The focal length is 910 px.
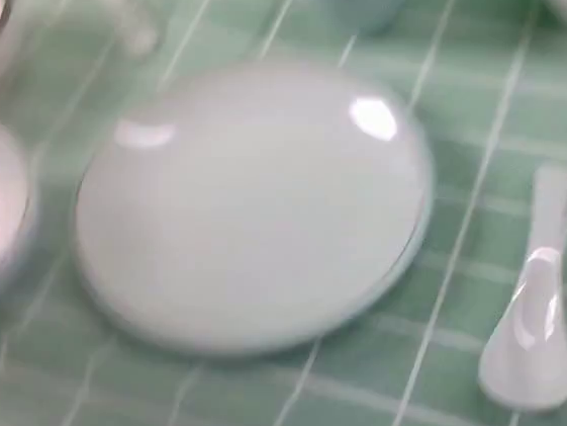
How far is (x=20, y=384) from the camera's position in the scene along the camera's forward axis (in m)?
0.447

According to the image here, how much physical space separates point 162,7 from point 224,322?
0.238 m

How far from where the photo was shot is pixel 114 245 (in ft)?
1.527

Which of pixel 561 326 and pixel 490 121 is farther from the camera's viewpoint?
pixel 490 121

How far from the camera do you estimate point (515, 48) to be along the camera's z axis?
501 millimetres

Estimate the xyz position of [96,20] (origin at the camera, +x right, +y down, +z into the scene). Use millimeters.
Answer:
(-113, -117, 586)

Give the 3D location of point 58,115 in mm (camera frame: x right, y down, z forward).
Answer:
(-127, -55, 545)

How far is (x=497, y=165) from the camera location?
1.505ft

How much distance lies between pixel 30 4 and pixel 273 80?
196 millimetres

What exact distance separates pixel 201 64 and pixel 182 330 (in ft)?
0.599

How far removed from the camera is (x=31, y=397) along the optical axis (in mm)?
441

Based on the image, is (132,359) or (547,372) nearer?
(547,372)

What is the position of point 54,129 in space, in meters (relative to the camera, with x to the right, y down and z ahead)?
(-0.128, -0.047, 0.541)

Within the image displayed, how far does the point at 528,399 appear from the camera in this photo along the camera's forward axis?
1.213ft

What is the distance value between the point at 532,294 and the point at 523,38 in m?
0.170

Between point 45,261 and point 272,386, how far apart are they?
0.145m

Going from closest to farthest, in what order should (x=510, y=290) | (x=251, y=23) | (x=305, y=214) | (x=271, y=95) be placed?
(x=510, y=290) → (x=305, y=214) → (x=271, y=95) → (x=251, y=23)

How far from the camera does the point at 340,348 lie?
418mm

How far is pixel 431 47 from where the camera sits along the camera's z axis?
0.515 metres

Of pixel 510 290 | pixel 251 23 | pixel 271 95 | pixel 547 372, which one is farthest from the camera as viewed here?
pixel 251 23

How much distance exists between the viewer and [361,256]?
0.430 metres

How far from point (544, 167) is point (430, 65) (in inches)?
3.94
